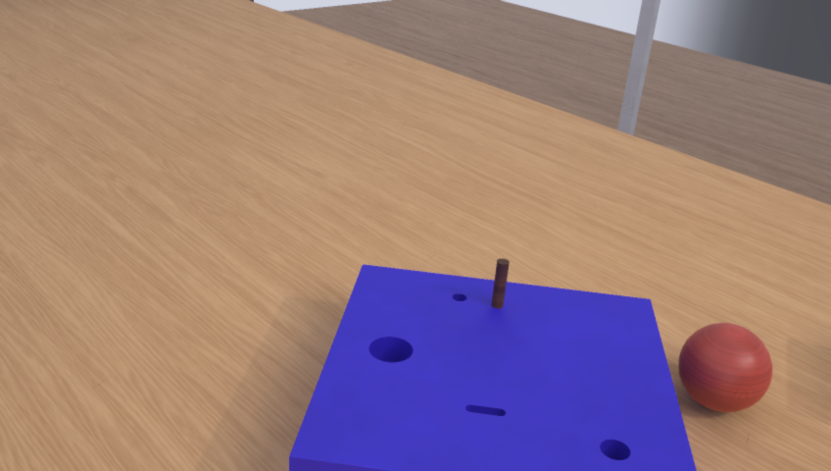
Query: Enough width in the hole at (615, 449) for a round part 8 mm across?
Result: yes
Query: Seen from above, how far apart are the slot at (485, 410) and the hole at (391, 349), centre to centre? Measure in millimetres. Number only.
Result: 73
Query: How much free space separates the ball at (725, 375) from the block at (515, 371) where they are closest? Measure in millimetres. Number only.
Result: 17
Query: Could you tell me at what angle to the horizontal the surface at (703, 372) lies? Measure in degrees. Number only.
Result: 76
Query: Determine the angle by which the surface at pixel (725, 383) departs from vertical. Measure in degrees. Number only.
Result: 13
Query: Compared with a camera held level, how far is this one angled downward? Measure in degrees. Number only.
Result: 27
